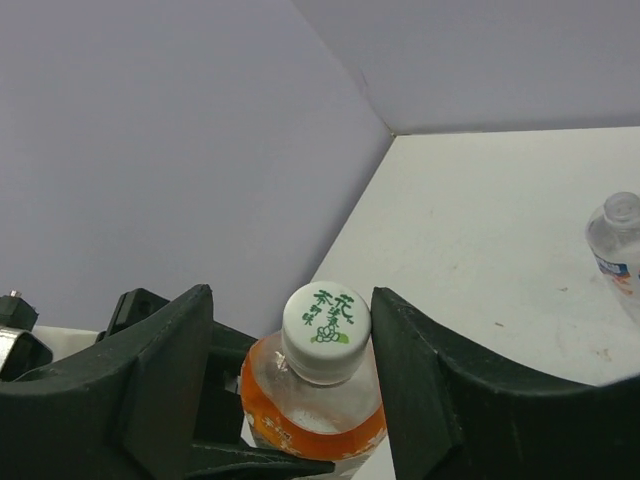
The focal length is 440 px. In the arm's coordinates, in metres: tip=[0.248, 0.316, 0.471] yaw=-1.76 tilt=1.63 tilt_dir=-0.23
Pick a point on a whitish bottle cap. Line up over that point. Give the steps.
Whitish bottle cap: at (327, 324)
Where the gripper would land: (290, 292)
Gap right in the image ≈ 0.010 m
Gap up in the image ≈ -0.013 m
Image right, in the arm's axes = (cos(yaw), sin(yaw)) = (cos(-1.76), sin(-1.76)) = (-0.188, -0.982)
Image up, in the arm's axes = (-sin(yaw), cos(yaw)) = (0.982, -0.188)
Move = gap right × image right + gap up × image up = 0.010 × (-0.188, -0.982) + (-0.013) × (0.982, -0.188) = (-0.015, -0.007) m
Target = tip + move = (0.248, 0.316) + (-0.015, -0.007) = (0.233, 0.309) m
Distance to move = √((-0.015)² + (-0.007)²) = 0.017 m
Lined up already (within 0.02 m)? 0.017 < 0.02, so yes
